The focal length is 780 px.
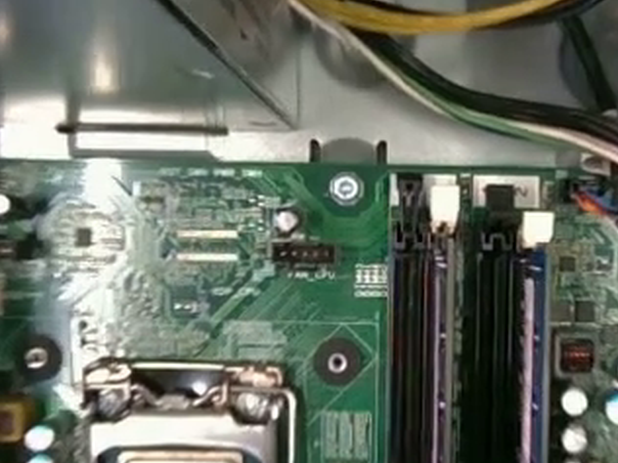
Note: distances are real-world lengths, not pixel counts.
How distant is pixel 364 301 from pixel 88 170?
7.6 centimetres

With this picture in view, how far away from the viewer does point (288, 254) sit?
0.194m

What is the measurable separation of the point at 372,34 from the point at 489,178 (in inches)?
1.73

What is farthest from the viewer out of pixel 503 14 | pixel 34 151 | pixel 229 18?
pixel 34 151

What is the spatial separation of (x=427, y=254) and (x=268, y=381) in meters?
0.051

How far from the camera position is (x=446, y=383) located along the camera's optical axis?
182 mm

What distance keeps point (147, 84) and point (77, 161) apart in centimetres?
6.7

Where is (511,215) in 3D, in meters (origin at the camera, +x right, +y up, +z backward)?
(0.047, 0.004, -0.175)

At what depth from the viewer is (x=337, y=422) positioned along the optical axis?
7.62 inches

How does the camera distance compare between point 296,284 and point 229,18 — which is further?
point 296,284

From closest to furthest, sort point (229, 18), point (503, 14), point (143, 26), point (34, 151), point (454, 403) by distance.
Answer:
point (143, 26), point (229, 18), point (503, 14), point (454, 403), point (34, 151)

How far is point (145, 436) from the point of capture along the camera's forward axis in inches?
7.61

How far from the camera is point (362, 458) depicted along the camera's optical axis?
0.633 feet

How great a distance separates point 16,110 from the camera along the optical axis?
17.9 cm

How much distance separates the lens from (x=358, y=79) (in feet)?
0.666

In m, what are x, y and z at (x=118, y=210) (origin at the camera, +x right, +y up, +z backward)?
(-0.047, 0.005, -0.200)

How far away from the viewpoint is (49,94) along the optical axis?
0.510 feet

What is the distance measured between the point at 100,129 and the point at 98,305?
0.146 ft

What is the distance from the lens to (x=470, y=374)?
18.4 centimetres

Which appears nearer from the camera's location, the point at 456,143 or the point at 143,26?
the point at 143,26

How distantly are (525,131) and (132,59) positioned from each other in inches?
4.08

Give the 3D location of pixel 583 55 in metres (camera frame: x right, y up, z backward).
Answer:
(0.071, 0.046, -0.195)

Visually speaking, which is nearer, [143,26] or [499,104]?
[143,26]
